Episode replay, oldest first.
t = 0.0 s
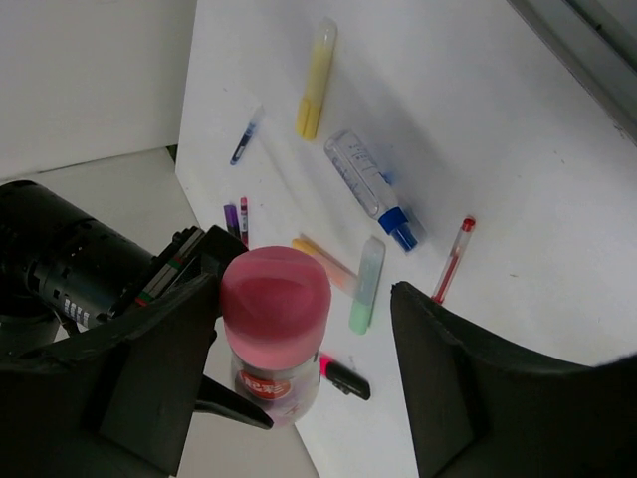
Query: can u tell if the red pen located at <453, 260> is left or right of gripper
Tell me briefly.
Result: My answer: right.
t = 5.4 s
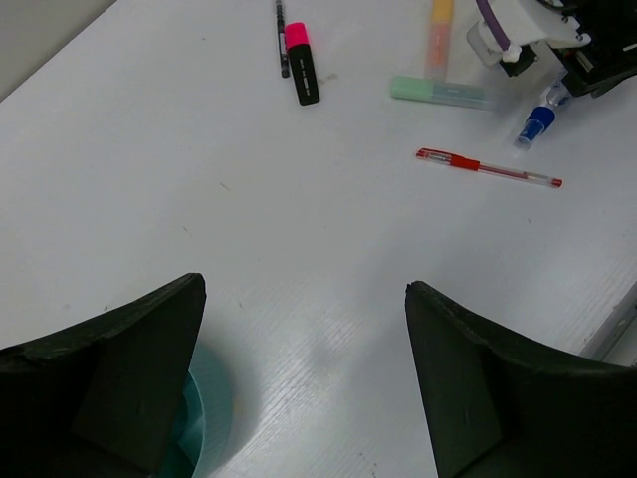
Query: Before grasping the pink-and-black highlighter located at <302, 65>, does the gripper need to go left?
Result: yes
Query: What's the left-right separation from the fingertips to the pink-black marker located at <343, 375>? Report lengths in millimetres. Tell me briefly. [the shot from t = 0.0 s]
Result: Something like 38 mm to the right.
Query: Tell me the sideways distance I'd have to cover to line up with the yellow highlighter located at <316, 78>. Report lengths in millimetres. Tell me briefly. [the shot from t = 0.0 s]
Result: 1 mm to the right, roughly.
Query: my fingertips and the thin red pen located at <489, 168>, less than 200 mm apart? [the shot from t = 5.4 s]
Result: no
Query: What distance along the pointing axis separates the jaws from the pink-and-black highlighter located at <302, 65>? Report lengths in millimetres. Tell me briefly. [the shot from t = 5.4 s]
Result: Roughly 365 mm ahead of the tips.
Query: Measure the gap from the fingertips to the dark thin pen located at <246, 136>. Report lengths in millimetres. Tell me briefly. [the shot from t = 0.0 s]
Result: Roughly 446 mm.
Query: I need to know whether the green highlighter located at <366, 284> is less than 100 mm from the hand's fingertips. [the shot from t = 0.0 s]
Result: no
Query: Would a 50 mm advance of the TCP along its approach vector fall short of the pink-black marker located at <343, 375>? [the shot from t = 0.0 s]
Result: yes
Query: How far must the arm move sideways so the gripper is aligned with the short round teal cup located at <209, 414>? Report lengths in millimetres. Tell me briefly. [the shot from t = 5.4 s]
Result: Just about 76 mm to the left.
